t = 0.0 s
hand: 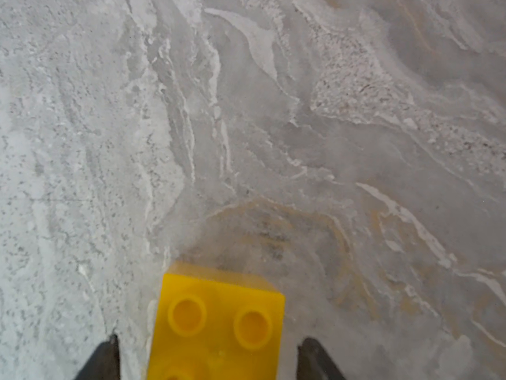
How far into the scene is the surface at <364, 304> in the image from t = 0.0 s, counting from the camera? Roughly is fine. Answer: 15 cm
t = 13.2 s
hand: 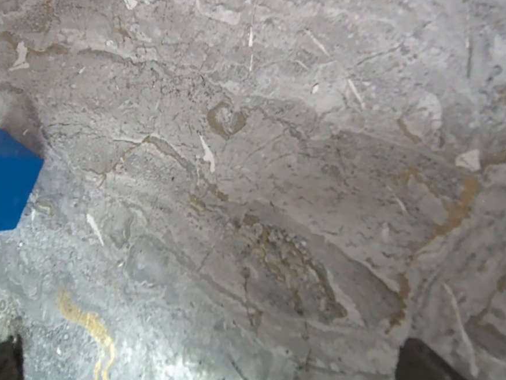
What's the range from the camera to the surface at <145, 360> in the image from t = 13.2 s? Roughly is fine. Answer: 15 cm
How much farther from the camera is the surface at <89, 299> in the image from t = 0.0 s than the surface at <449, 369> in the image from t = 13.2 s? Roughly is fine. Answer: 4 cm
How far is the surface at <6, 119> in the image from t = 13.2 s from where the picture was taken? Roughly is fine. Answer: 17 cm
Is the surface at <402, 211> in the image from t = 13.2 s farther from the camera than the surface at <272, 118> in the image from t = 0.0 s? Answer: No
